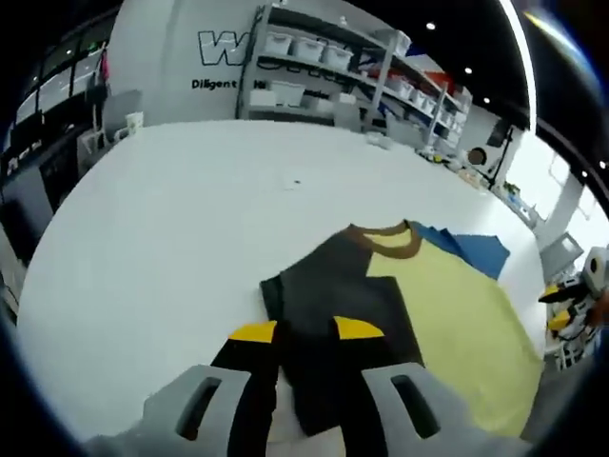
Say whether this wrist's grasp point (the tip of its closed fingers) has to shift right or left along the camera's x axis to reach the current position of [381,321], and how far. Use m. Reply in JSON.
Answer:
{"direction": "right", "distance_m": 0.066}

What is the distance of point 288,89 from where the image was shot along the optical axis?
177.1 cm

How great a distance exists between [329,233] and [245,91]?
71.79 inches

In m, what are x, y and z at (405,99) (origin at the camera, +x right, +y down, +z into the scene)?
(1.340, -1.766, 2.137)

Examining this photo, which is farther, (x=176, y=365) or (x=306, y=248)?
(x=306, y=248)

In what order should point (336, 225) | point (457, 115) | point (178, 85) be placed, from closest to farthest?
1. point (336, 225)
2. point (178, 85)
3. point (457, 115)

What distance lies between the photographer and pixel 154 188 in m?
0.248

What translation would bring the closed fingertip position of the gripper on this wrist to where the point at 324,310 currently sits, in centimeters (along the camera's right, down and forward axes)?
(1.5, 1.7, 3.1)

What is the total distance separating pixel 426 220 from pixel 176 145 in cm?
61.1

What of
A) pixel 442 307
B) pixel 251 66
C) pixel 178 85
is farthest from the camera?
pixel 178 85

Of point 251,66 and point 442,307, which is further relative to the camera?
point 251,66

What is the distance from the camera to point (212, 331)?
5.04 inches

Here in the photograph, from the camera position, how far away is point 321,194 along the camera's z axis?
332 mm

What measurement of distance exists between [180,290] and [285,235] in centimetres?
13.2

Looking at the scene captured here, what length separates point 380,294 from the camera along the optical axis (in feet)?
0.598

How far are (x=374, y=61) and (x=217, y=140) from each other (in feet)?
9.777

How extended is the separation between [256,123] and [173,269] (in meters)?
0.719

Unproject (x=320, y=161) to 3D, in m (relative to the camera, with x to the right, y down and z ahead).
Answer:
(0.028, -0.160, 0.470)

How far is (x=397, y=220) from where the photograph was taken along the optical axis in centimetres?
32.7

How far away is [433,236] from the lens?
304 millimetres

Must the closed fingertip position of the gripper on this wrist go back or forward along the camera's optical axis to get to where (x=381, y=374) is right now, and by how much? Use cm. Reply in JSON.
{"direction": "back", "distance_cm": 7.0}

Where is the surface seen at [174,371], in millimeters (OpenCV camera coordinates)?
(-95, 102, 92)

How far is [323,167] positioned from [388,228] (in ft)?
0.720

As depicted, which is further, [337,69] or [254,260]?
[337,69]

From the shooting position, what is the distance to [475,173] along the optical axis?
4.038 ft

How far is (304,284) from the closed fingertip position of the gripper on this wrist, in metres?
0.054

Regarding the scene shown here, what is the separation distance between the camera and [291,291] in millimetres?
168
